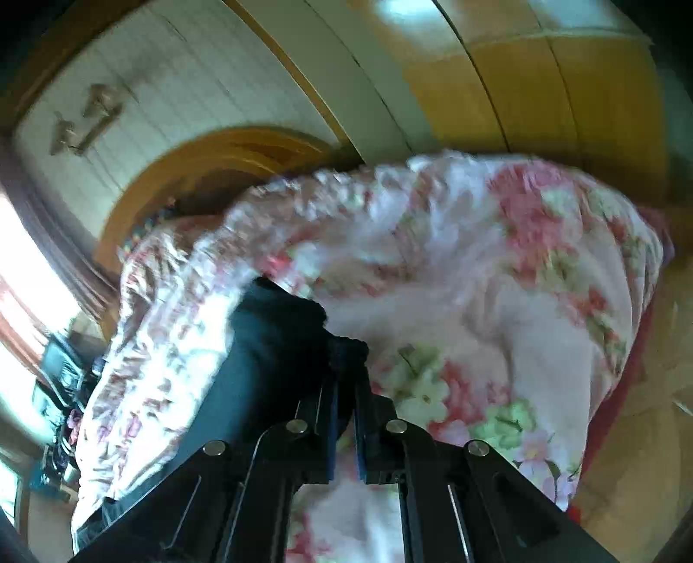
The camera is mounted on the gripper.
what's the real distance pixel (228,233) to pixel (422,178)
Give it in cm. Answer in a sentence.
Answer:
A straight line from pixel (228,233) to pixel (422,178) would be 54.5 centimeters long.
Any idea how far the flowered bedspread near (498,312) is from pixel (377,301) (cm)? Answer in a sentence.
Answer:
Measured point to point, the flowered bedspread near (498,312) and pixel (377,301) are 10.7 centimeters apart.
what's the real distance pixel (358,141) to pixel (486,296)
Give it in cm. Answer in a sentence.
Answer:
Between pixel (358,141) and pixel (486,296), the distance is 129.6 centimeters.
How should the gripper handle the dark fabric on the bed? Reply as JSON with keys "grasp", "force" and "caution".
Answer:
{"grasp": "pinch a bunched fold of the dark fabric between the jaws", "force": "light to moderate, just enough that it doesn't slip", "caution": "lift slowly and avoid catching the floral bedspread underneath"}
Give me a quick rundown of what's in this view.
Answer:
It's a bedroom seen at a tilt, with a bed covered in a pink and white floral bedspread and a curved wooden headboard. A dark piece of fabric lies on the bed right at the gripper's black jaws. There's a wall light above the headboard, a bright curtained window on the left, and wood-toned panels and floor on the right.
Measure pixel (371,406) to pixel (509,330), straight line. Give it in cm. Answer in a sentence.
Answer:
The straight-line distance between pixel (371,406) and pixel (509,330) is 11.5 centimeters.
